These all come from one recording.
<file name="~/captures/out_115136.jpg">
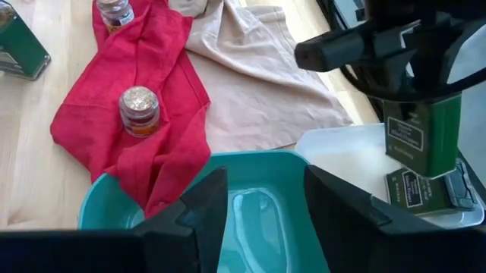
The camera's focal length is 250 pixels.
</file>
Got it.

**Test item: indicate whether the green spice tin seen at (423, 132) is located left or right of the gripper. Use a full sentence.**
From the hand's current position, the green spice tin seen at (423, 132) is to the right.

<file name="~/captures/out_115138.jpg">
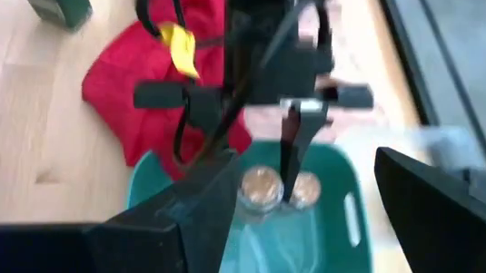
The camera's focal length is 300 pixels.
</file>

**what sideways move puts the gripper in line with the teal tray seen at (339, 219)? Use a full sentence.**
In the left-right direction, the teal tray seen at (339, 219) is displaced from the claw by 0.053 meters right.

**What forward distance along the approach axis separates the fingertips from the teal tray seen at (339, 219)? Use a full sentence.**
Along the gripper's pointing direction, the teal tray seen at (339, 219) lies ahead of the fingertips by 0.152 meters.

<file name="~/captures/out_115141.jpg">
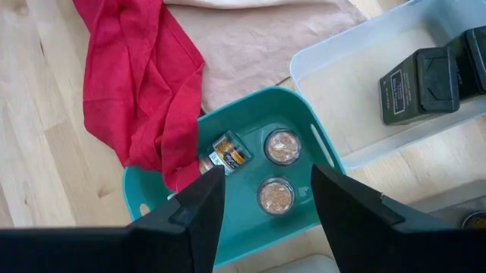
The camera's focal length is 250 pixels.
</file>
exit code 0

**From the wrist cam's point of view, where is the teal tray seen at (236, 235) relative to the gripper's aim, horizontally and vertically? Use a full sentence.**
Lining the jaws up with the teal tray seen at (236, 235) requires a translation of 0.017 meters left and 0.163 meters down.

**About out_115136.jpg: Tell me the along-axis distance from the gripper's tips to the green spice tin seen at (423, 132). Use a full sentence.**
In the gripper's forward direction, the gap from the tips to the green spice tin seen at (423, 132) measures 0.110 meters.

